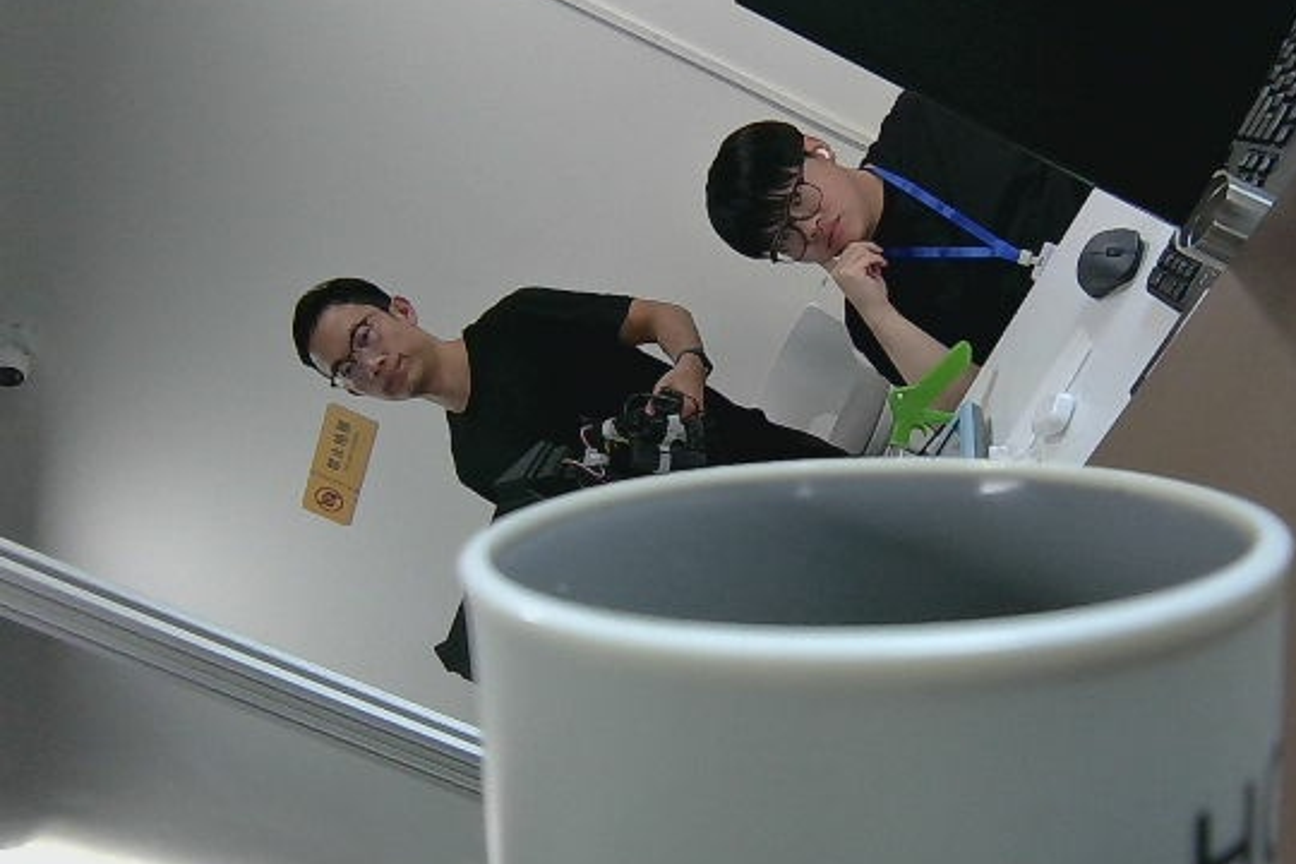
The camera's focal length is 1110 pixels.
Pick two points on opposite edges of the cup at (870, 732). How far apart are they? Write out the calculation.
Actual span ~ 7.4 cm
Edge pixels: (483, 732), (1280, 732)
Span in the image = 1280 - 483 = 797 px
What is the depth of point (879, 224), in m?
1.715
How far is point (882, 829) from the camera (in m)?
0.087
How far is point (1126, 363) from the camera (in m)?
1.062
